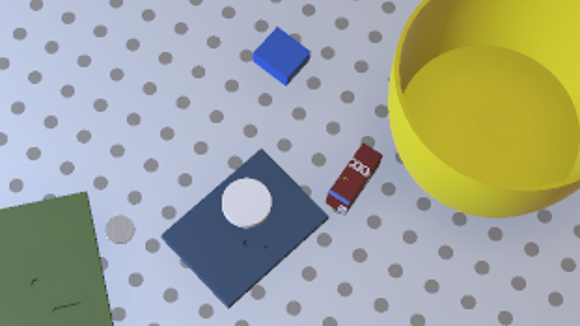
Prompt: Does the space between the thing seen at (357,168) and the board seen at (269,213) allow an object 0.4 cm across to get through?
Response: Yes

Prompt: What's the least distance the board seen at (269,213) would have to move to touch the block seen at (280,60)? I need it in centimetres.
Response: 6.3 cm

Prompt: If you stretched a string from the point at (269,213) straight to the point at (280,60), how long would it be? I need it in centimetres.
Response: 13.4 cm

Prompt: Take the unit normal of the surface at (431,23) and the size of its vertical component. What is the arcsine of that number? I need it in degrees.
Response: 5°

